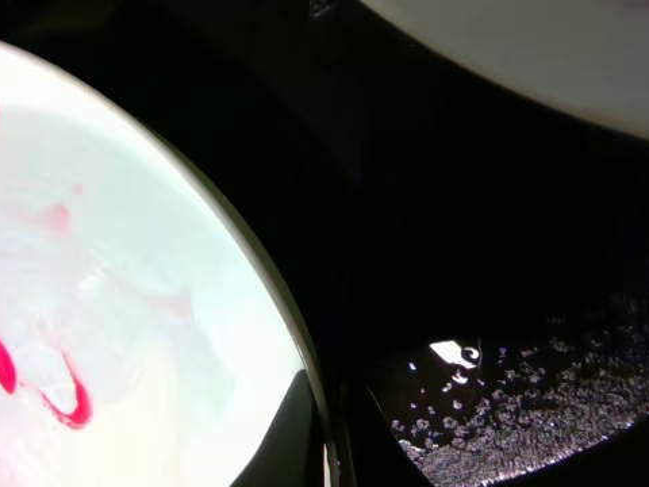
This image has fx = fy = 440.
delta to the wet black tray at (523, 325) (gripper frame)	Right by 4.2 cm, then up by 1.9 cm, then forward by 0.2 cm
fingertip distance (the plate at (65, 283))	7.0 cm
